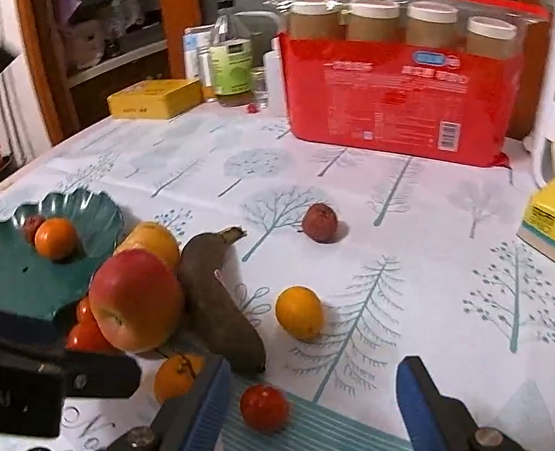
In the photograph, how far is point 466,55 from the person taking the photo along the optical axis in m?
0.34

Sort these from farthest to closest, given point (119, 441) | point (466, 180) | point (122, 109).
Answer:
1. point (122, 109)
2. point (466, 180)
3. point (119, 441)

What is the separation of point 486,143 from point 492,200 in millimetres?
86

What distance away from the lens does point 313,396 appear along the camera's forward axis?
210mm

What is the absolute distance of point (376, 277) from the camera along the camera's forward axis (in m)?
0.29

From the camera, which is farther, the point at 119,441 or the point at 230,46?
the point at 230,46

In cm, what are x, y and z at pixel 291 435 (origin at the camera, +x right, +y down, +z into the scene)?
(0.6, 11.9, 19.0)

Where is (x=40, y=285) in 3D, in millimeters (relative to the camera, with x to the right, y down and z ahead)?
(-232, 50, 308)

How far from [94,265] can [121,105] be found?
19.62 inches

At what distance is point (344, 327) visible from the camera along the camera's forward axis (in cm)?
24.9

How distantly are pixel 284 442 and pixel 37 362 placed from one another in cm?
15.4

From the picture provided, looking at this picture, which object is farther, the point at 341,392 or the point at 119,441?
the point at 341,392

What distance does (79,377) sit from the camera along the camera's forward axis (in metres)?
0.11

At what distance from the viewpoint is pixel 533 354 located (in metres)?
0.21

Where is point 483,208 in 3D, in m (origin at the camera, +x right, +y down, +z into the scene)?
(0.212, -0.022, 0.348)

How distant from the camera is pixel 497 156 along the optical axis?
42.6 centimetres

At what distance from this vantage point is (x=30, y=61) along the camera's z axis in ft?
3.49

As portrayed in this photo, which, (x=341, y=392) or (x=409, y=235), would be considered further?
(x=409, y=235)

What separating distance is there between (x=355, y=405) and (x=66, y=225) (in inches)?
12.01

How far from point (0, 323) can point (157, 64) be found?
1755mm

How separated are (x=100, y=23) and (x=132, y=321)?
64.59 inches

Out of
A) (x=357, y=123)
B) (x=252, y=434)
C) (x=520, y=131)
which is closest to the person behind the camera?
(x=252, y=434)

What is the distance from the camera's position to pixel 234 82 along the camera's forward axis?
63.2 centimetres
